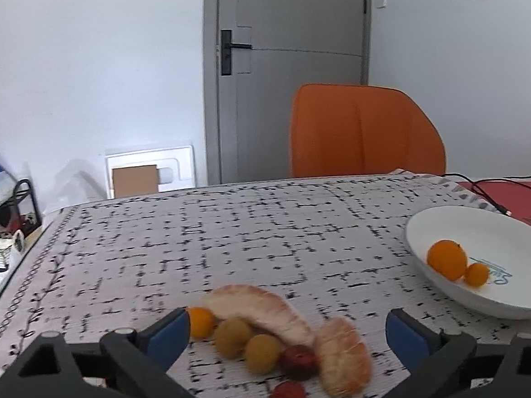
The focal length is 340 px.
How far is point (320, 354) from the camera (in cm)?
22.5
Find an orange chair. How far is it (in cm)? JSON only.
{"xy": [366, 131], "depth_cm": 86.7}
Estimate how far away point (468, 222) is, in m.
0.377
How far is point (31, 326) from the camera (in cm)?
22.4
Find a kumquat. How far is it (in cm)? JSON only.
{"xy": [201, 321], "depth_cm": 23.8}
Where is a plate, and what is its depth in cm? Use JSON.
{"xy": [516, 242], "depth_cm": 34.7}
